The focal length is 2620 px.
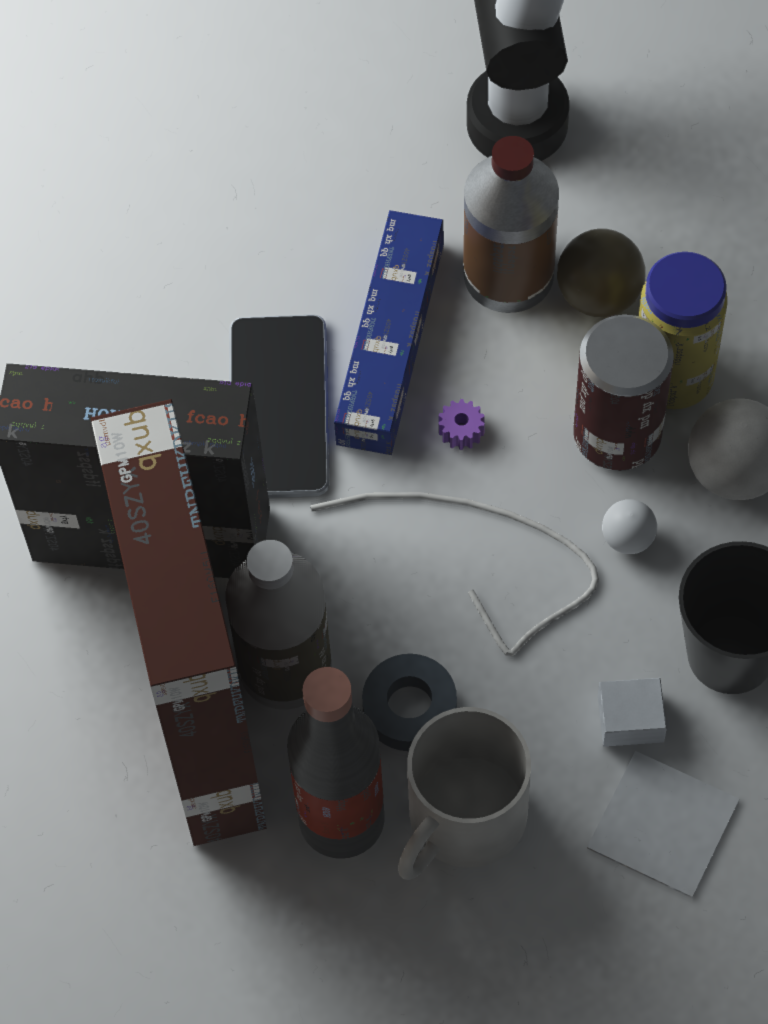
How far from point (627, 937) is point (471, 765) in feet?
0.532

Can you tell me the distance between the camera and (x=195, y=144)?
81.89 inches

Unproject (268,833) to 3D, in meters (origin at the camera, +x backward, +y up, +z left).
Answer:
(-1.821, -0.223, 0.080)

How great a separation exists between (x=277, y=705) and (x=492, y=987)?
0.828 ft

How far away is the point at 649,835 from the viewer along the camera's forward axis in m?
1.810

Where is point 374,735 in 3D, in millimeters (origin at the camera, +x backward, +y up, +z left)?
(-1695, -145, 6)

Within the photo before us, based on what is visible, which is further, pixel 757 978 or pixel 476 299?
pixel 476 299

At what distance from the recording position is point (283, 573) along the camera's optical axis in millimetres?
1714

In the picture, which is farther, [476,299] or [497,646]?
[476,299]

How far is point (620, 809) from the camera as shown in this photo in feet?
5.968

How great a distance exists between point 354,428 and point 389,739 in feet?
0.787

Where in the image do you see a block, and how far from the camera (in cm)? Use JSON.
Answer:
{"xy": [631, 712], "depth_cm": 182.5}

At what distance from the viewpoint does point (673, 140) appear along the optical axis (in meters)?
2.070

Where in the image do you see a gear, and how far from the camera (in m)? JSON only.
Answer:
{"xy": [463, 417], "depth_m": 1.953}

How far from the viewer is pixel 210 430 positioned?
174.8cm

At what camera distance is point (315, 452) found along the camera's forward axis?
1.944 metres

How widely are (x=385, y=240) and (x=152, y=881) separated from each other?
0.522 metres

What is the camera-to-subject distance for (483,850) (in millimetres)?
1777

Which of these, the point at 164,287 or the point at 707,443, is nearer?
the point at 707,443
